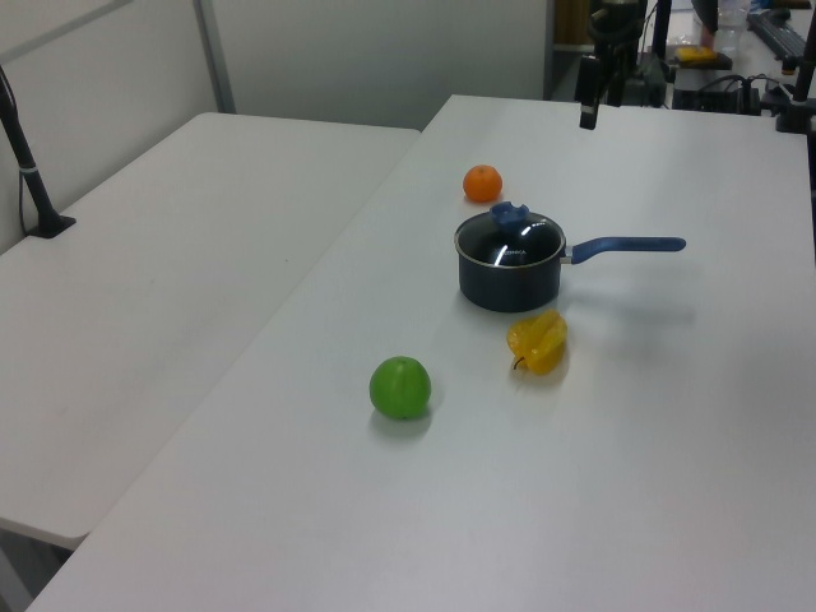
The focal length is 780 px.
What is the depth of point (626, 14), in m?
0.98
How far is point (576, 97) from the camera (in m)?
1.03
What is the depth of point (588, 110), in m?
1.05
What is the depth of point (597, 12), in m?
0.99
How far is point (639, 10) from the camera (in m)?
0.98
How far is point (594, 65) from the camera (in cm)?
99.6
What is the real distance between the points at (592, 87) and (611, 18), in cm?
8.6
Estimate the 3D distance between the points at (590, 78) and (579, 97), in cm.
3.0
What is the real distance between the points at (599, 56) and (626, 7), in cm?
6.8
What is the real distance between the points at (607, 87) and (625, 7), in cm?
10.1
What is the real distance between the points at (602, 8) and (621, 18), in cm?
2.8
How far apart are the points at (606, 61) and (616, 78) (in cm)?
10.0
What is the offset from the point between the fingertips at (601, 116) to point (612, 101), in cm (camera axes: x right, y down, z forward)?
2.3, -2.8, 2.5
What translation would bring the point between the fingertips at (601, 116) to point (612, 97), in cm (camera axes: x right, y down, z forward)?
2.2, -3.3, 2.2
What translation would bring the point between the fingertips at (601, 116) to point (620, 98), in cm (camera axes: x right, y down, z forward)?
3.1, -3.0, 1.6
